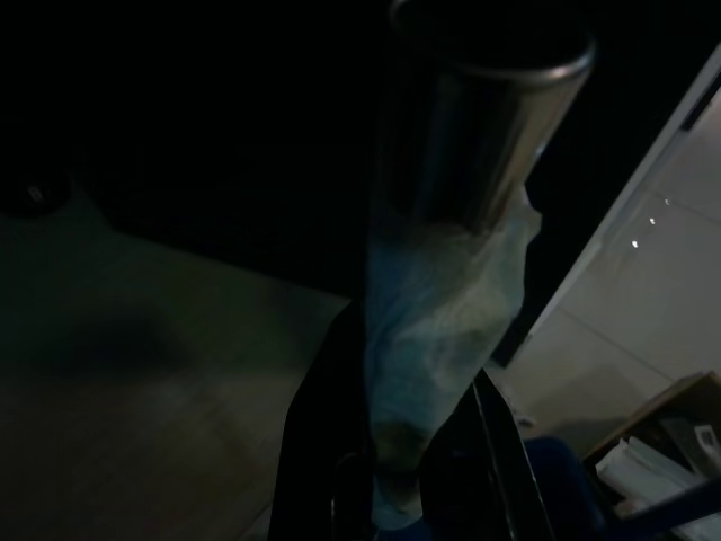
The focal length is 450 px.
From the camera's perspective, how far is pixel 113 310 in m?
0.857

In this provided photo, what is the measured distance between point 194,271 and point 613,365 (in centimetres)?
83.8

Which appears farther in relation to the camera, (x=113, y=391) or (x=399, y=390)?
(x=113, y=391)

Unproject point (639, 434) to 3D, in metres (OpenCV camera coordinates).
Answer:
(0.417, 0.240, 0.663)

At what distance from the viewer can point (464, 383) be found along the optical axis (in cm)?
6.1

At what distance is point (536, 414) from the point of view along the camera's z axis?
0.783 meters

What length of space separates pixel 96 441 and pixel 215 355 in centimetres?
24.6

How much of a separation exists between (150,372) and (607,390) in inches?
32.73

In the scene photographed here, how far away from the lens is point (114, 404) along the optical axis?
0.793 m

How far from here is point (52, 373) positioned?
2.663ft

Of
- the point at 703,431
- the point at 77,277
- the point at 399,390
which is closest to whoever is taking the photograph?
the point at 399,390

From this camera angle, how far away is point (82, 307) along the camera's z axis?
0.860 meters

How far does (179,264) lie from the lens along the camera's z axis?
0.923 meters

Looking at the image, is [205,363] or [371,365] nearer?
[371,365]

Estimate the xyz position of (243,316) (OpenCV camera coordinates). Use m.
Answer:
(-0.222, 0.080, 0.856)

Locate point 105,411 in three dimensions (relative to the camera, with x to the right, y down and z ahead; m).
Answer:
(-0.452, 0.244, 0.789)

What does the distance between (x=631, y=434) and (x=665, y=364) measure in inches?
10.08

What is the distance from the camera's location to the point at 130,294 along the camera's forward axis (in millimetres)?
877

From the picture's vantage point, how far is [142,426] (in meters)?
0.778

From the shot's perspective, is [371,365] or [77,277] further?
[77,277]

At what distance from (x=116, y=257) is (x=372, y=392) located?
100.4 cm

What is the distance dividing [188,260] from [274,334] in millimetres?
258

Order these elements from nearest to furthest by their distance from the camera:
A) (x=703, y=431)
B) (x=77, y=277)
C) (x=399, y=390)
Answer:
(x=399, y=390)
(x=703, y=431)
(x=77, y=277)
